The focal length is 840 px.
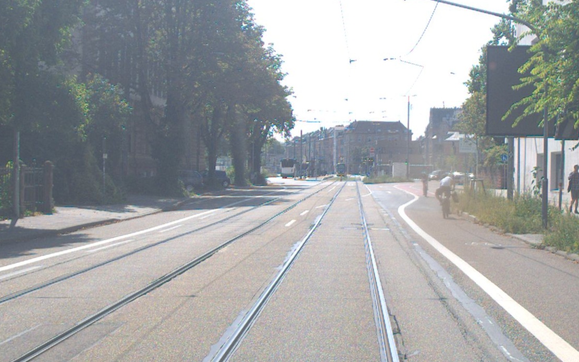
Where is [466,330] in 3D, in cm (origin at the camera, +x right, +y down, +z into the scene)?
(173, 139, 815)

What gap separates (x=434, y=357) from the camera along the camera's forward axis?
690 cm

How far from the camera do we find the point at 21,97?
2370cm

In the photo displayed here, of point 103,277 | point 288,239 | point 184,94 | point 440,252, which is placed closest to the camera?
point 103,277

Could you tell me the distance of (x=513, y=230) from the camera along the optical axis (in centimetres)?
2300

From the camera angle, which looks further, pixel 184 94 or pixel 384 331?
pixel 184 94

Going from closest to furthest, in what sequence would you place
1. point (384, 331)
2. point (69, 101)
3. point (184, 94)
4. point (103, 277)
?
point (384, 331), point (103, 277), point (69, 101), point (184, 94)

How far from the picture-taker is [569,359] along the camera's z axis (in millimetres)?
7014

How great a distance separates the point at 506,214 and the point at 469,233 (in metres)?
2.27

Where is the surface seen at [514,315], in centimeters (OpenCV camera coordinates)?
(247, 141, 913)

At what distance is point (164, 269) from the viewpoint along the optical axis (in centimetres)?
1341

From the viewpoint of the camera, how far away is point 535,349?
7258 millimetres

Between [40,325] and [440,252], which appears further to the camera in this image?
[440,252]

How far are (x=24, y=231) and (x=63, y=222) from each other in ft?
10.9

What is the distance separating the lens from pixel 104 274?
12.8 m

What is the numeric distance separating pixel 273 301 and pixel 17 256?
8141mm

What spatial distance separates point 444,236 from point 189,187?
123ft

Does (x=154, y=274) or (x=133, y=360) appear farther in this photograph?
(x=154, y=274)

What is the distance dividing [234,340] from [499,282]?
5.20 metres

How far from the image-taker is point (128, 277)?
491 inches

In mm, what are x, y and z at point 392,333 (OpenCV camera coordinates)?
(1033, 1450, 8368)

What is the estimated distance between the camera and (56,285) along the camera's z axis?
11648 millimetres

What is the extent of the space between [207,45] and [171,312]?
128 ft
